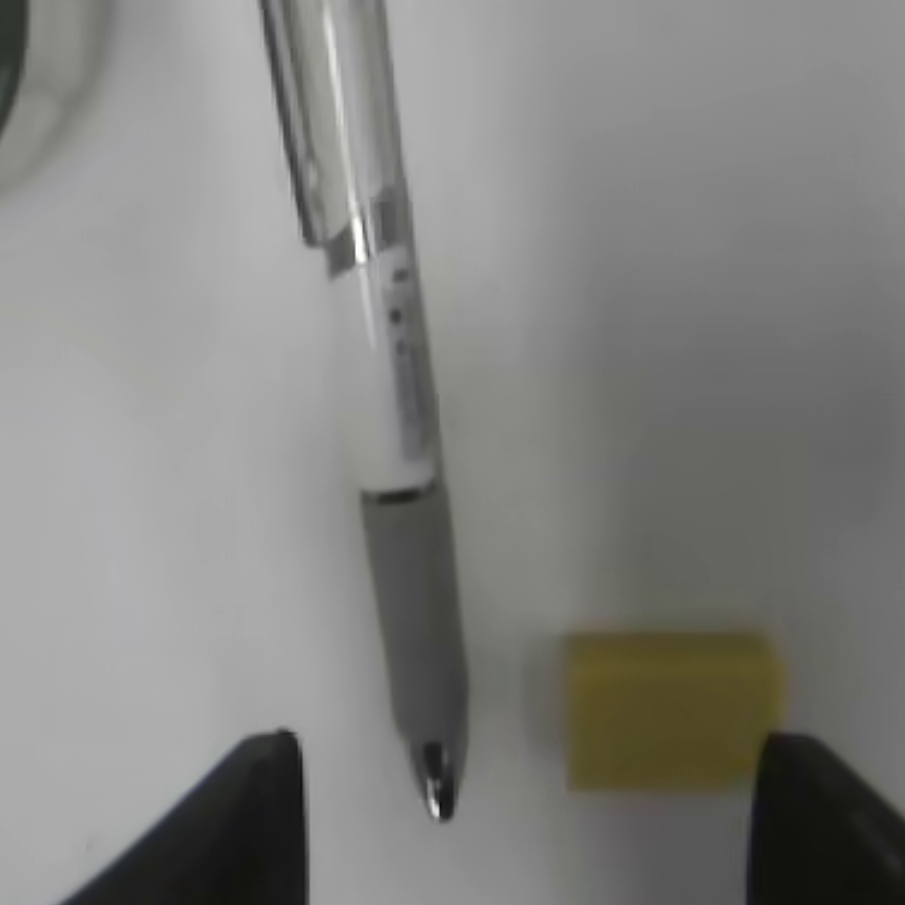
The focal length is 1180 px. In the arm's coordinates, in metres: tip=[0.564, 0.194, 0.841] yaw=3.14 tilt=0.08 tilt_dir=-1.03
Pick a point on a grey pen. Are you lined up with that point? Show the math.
Grey pen: at (325, 18)
Where the gripper would land: (534, 591)
Gap right in the picture ≈ -0.028 m
Gap up in the picture ≈ 0.081 m
Picture right, in the arm's axes = (cos(yaw), sin(yaw)) = (cos(3.14), sin(3.14)) = (-1.000, 0.002)
Picture up, in the arm's axes = (-sin(yaw), cos(yaw)) = (-0.002, -1.000)
Move = gap right · picture right + gap up · picture up = -0.028 · (-1.000, 0.002) + 0.081 · (-0.002, -1.000) = (0.028, -0.081) m
Target = tip + move = (0.564, 0.194) + (0.028, -0.081) = (0.592, 0.113) m
Distance to move = √(0.028² + (-0.081)²) = 0.086 m
Lined up (within 0.02 m)? 0.086 ≥ 0.02, so no
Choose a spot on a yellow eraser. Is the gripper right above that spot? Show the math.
Yellow eraser: at (673, 714)
Where the gripper would land: (534, 591)
Gap right in the picture ≈ 0.021 m
Gap up in the picture ≈ -0.016 m
Picture right, in the arm's axes = (cos(yaw), sin(yaw)) = (cos(3.14), sin(3.14)) = (-1.000, 0.002)
Picture up, in the arm's axes = (-sin(yaw), cos(yaw)) = (-0.002, -1.000)
Move = gap right · picture right + gap up · picture up = 0.021 · (-1.000, 0.002) + (-0.016) · (-0.002, -1.000) = (-0.021, 0.016) m
Target = tip + move = (0.564, 0.194) + (-0.021, 0.016) = (0.543, 0.210) m
Distance to move = √((-0.021)² + 0.016²) = 0.026 m
Lined up (within 0.02 m)? 0.026 ≥ 0.02, so no
